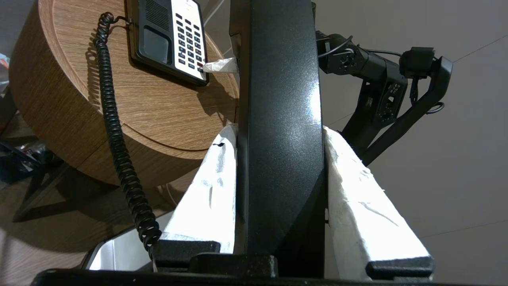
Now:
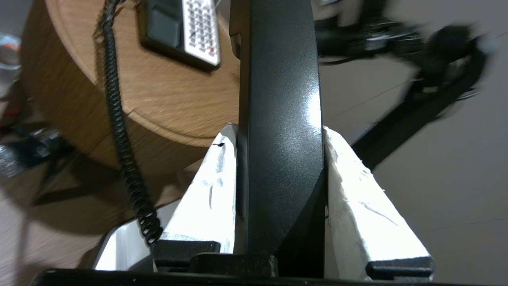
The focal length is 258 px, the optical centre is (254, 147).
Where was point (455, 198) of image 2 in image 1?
[436, 206]
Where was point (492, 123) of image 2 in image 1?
[467, 134]
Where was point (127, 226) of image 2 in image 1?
[115, 241]
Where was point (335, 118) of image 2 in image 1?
hidden
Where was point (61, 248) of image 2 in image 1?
[44, 265]
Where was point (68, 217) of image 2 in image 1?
[52, 233]
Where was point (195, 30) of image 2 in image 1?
[185, 47]
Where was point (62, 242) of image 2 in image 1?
[45, 260]
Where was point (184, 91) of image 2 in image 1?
[174, 105]
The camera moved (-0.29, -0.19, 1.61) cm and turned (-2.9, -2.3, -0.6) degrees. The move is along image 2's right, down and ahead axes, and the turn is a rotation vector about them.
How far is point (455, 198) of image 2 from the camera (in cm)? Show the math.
Same point in image 1: (436, 206)
Lens distortion: small
Corrected for the turn = (436, 206) rotated by (2.9, 2.3, 0.6) degrees = (449, 196)
Parallax in x = 449 - 455 = -6 px, too small to triangulate
Estimated depth ≈ 82.4 cm
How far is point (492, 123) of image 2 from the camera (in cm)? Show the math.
Same point in image 1: (467, 134)
Lens distortion: small
Corrected for the turn = (467, 134) rotated by (2.9, 2.3, 0.6) degrees = (486, 123)
Parallax in x = 486 - 492 = -6 px, too small to triangulate
Estimated depth ≈ 74.1 cm
